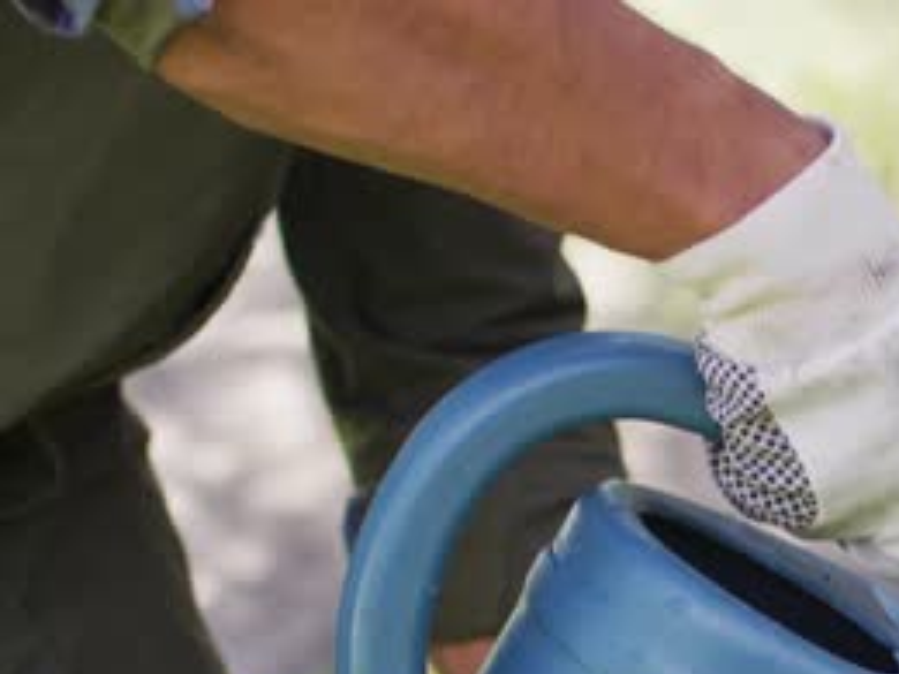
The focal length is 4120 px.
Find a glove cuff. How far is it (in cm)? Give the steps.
Position in the image: (803, 260)
Opposite edges: (703, 316), (893, 209)
Size in the image = √((893 - 703)² + (316 - 209)²) = 218 px
True size ≈ 8.1 cm
Distance = focal length × true size / size in the image = 4120 × 8.1 / 218 = 153.1 cm
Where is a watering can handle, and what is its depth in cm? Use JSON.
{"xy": [423, 534], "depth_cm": 155.7}
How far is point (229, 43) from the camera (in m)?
1.421
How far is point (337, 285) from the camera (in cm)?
196.9
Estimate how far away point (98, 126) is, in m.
1.666
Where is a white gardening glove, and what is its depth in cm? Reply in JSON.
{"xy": [869, 395], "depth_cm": 153.5}
